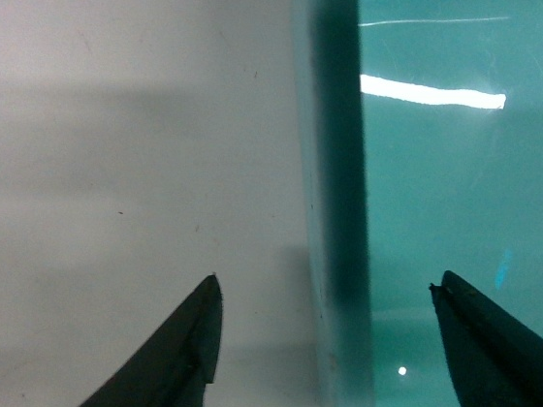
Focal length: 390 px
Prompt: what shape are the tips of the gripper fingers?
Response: they narrow to a blunt point.

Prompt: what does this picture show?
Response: it's a close-up of a pale grey surface next to a shiny teal one, with two dark gripper fingers poking in from the bottom.

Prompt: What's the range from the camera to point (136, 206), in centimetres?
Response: approximately 14.6 cm

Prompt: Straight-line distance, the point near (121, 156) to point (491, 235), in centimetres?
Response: approximately 13.7 cm

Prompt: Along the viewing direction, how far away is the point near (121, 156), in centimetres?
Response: approximately 14.2 cm

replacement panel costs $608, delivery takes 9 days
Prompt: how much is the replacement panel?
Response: $608

